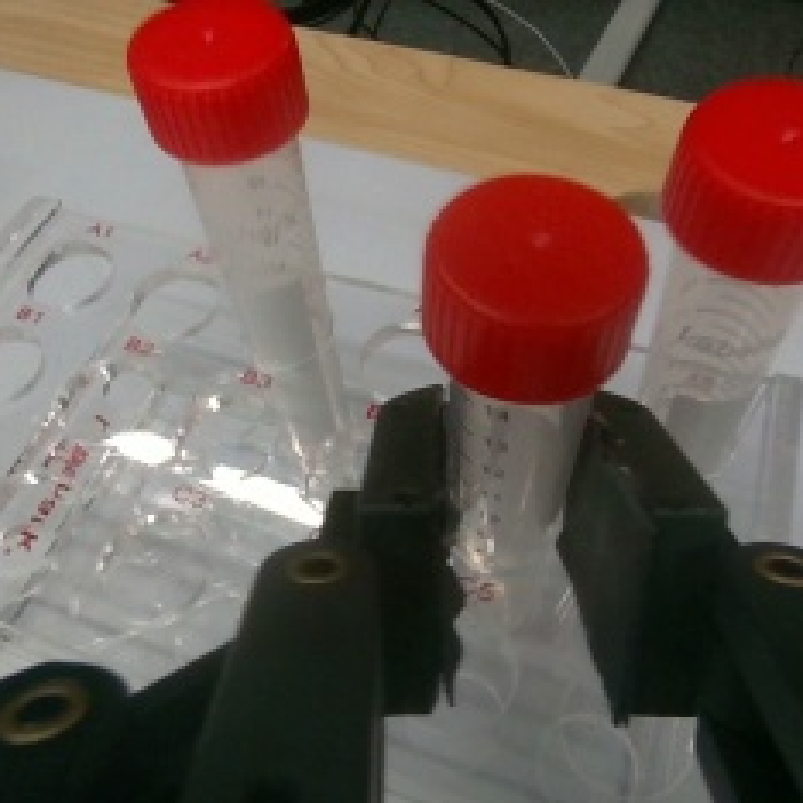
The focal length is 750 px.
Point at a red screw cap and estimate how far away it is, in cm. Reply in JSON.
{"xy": [533, 283], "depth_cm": 5.4}
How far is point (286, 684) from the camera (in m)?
0.054
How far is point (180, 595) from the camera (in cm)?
11.2
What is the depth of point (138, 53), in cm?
8.9
